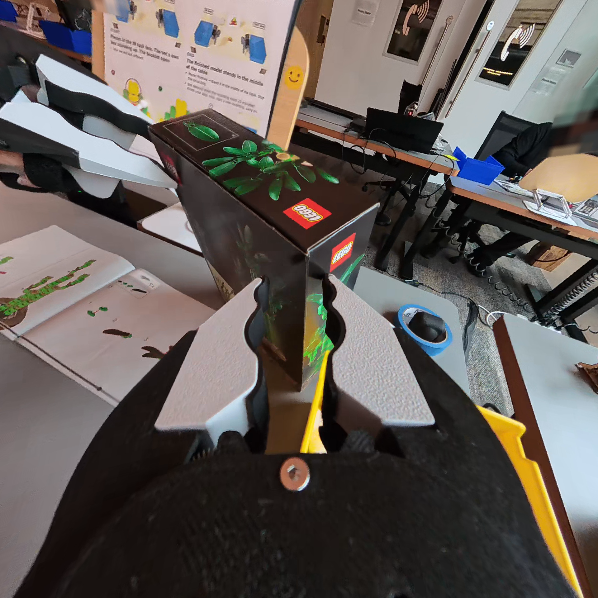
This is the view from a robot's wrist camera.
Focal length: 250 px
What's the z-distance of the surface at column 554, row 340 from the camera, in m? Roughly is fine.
0.50 meters
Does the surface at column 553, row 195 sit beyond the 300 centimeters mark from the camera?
no
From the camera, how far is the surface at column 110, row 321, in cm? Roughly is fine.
35 centimeters
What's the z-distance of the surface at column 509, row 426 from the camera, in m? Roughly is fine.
0.25 meters
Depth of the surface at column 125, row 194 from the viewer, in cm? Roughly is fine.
58 centimeters
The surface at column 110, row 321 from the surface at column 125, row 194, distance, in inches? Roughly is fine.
15 inches
